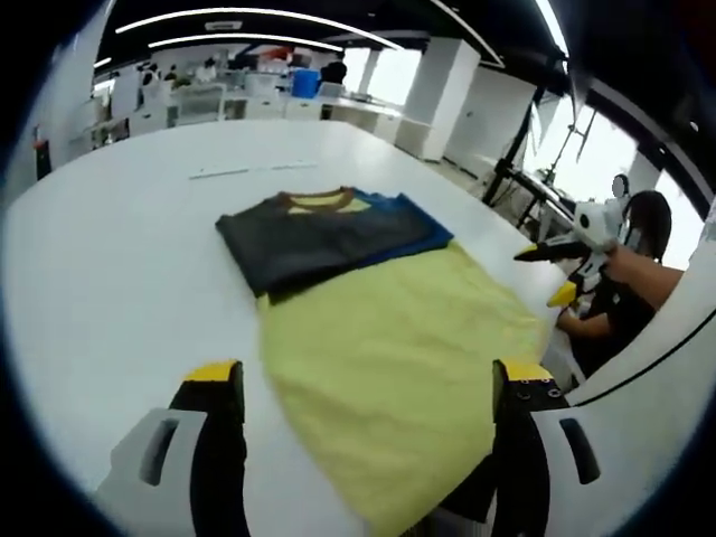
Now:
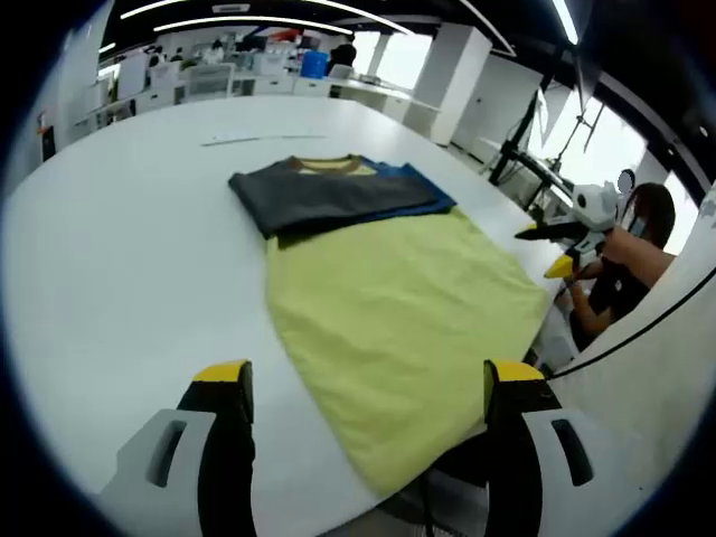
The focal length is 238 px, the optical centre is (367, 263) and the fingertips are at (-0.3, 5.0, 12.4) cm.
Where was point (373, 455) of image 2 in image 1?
[376, 505]
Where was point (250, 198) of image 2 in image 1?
[238, 247]
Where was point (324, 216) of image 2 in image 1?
[318, 266]
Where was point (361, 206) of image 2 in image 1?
[355, 249]
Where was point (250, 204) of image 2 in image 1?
[238, 254]
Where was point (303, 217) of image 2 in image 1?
[295, 270]
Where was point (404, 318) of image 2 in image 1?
[402, 374]
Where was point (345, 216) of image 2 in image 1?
[339, 264]
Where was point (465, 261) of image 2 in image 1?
[464, 301]
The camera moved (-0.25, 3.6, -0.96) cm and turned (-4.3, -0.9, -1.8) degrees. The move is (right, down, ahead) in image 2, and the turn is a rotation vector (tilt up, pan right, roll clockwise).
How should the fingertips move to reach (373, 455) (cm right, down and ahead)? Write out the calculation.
In image 1: (376, 505)
Lens distortion: too large to triangulate
Depth ≈ 12.5 cm
Right of the camera ≈ 0.4 cm
Down from the camera ≈ 13.2 cm
Offset = (right, down, depth) − fingertips = (0.4, 13.2, 12.5) − (-0.3, 5.0, 12.4) = (0.7, 8.2, 0.1) cm
Would closing now pinch that exact spot? no
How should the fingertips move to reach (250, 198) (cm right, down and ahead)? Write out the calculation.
In image 1: (238, 247)
Lens distortion: too large to triangulate
Depth ≈ 25.1 cm
Right of the camera ≈ -13.9 cm
Down from the camera ≈ -7.8 cm
Offset = (right, down, depth) − fingertips = (-13.9, -7.8, 25.1) − (-0.3, 5.0, 12.4) = (-13.6, -12.8, 12.7) cm
Would closing now pinch that exact spot? no
